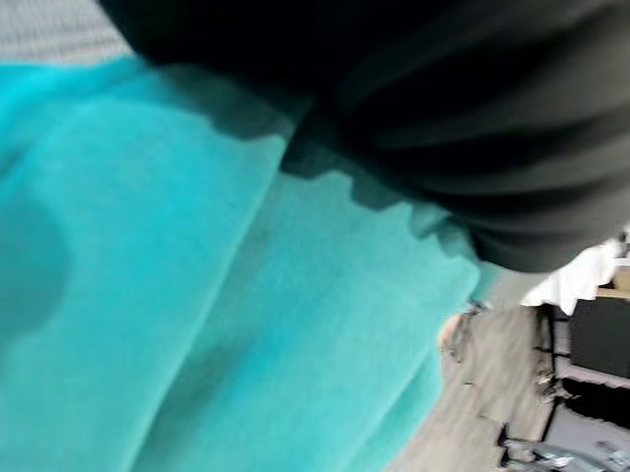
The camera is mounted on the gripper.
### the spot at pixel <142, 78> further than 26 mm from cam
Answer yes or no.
yes

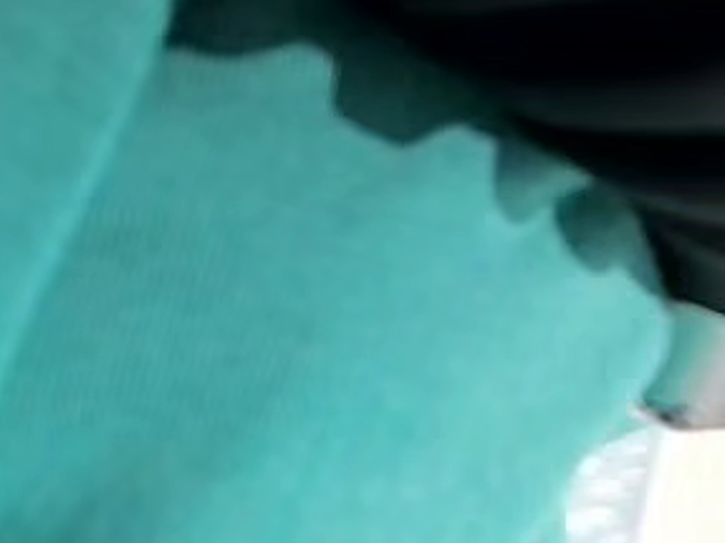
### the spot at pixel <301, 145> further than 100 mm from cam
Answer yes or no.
no

